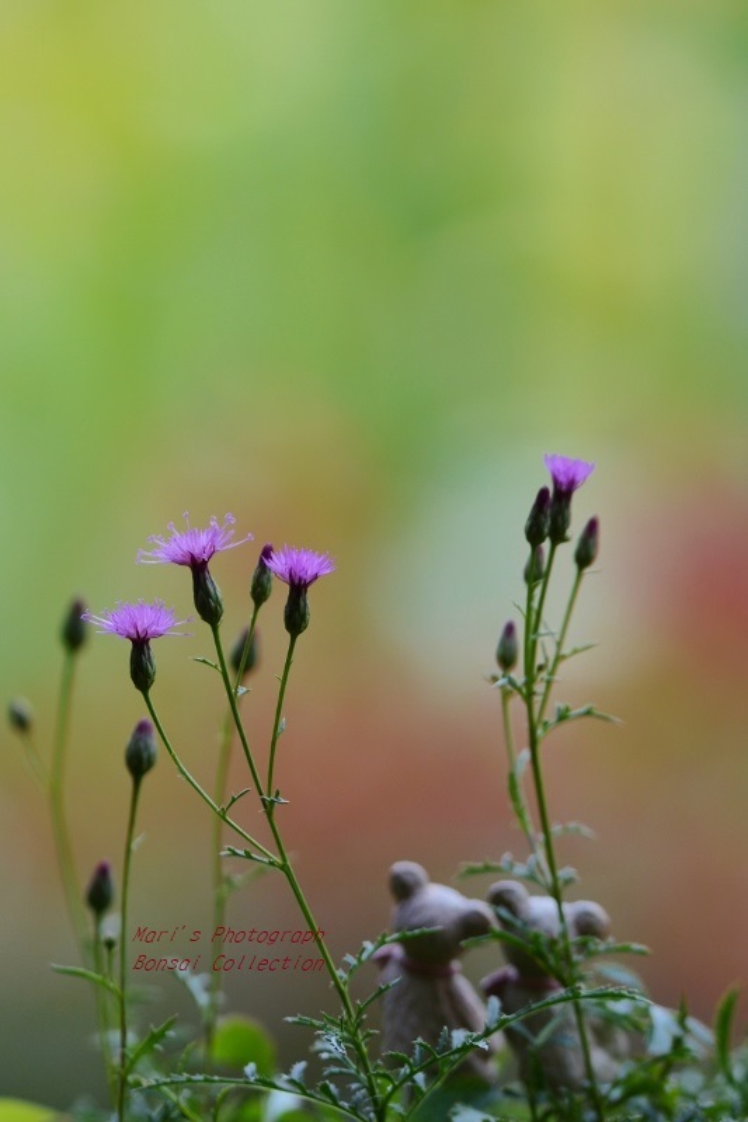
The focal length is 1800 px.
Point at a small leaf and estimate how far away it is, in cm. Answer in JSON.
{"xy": [724, 1028], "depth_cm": 42.7}
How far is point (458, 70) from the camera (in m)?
0.595
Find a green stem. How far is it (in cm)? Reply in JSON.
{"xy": [545, 809], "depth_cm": 36.4}
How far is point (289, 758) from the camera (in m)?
0.584
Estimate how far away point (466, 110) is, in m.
0.596
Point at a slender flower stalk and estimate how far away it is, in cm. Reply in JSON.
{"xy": [59, 805], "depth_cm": 45.8}
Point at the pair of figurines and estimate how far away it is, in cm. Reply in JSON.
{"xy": [512, 985], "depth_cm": 40.8}
